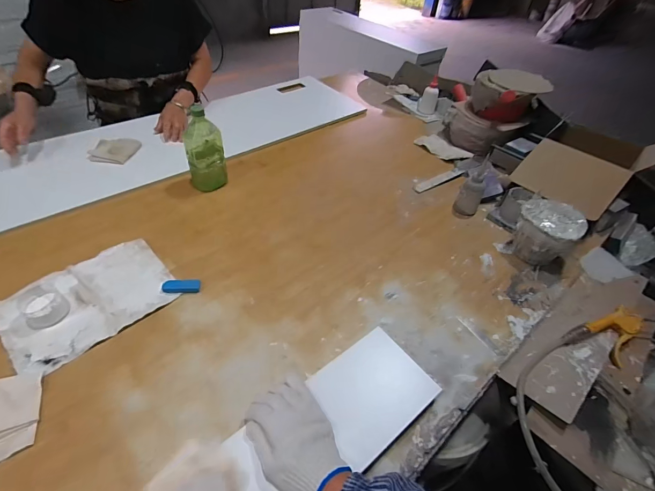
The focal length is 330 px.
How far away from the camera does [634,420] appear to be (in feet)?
1.804

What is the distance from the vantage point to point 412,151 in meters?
1.170

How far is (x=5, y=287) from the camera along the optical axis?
643mm

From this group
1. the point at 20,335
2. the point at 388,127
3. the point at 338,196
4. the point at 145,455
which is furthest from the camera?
the point at 388,127

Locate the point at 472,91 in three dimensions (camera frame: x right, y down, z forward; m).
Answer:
(0.526, -0.556, 1.203)

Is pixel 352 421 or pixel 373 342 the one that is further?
pixel 373 342

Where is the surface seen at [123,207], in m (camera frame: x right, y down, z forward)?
(-0.509, -0.095, 0.831)

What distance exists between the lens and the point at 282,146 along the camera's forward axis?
109.8 cm

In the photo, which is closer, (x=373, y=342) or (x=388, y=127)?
(x=373, y=342)

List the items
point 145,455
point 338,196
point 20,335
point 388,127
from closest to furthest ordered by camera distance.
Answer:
1. point 145,455
2. point 20,335
3. point 338,196
4. point 388,127

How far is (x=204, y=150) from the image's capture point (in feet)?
2.725

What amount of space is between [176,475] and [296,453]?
0.149m

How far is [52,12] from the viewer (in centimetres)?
97.5

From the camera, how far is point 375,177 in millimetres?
1024

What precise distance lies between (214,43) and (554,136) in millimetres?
1244

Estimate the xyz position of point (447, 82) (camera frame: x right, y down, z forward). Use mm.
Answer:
(505, -685, 1399)

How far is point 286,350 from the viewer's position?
60.1 cm

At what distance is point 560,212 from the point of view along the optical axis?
832 millimetres

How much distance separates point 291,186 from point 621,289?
826 mm

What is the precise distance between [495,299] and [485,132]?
0.695 metres

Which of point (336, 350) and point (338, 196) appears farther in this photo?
point (338, 196)

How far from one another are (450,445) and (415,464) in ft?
0.575

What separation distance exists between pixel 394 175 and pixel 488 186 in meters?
0.273
